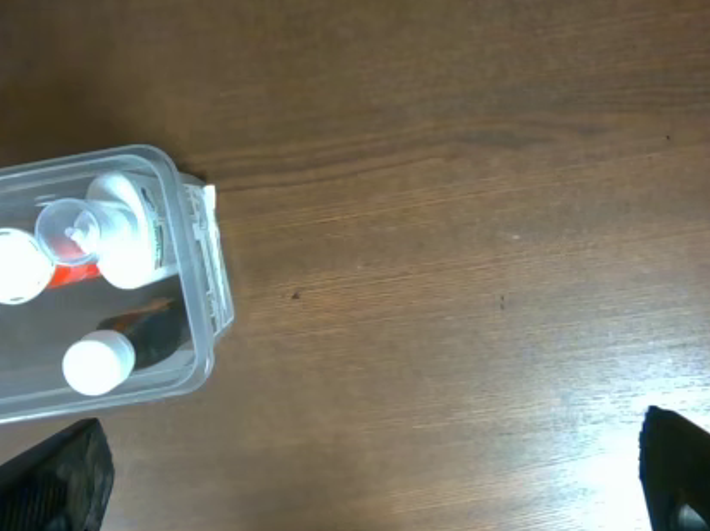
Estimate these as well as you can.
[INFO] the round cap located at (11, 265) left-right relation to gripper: Left.
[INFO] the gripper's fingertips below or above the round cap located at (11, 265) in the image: Below.
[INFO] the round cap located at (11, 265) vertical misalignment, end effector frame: 1.6 in down.
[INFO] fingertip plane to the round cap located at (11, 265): 5.9 in.
